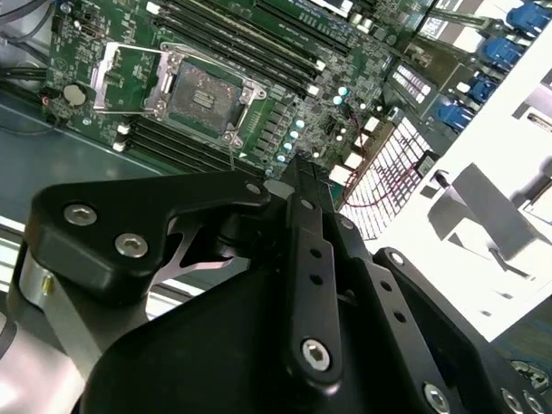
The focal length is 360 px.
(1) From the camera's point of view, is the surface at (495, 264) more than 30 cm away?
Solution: yes
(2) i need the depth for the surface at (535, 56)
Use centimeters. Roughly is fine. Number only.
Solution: 17
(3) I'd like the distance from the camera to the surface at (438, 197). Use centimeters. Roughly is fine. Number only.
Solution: 22
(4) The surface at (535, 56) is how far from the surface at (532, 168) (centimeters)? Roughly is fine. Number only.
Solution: 26
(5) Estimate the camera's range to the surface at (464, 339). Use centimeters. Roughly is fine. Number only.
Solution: 9
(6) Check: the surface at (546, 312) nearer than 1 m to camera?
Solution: no
